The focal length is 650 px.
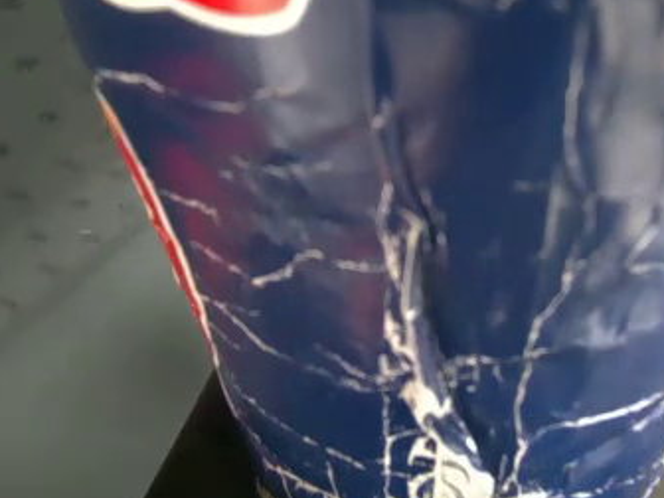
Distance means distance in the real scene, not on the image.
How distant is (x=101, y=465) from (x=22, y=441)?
3.4 cm

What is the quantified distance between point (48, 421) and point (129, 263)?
8.9 centimetres

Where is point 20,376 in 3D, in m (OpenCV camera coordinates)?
(-0.133, 0.055, 0.282)

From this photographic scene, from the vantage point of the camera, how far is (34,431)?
10.48 inches

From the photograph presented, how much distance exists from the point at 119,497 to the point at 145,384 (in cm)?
5.0

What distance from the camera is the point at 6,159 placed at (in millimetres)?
259

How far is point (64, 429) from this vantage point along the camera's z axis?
26.8 cm

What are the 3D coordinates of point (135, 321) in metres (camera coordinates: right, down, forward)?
(-0.091, 0.034, 0.306)

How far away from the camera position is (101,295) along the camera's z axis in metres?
0.314

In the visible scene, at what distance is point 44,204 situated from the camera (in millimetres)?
285

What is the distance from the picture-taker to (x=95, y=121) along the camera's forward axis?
28.9cm

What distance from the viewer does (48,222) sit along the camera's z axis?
290 mm

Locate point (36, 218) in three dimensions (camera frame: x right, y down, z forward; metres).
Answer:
(-0.125, -0.013, 0.283)

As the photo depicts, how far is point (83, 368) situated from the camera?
11.31 inches

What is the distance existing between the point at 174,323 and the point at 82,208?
0.067 meters

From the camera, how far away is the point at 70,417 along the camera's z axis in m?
0.272
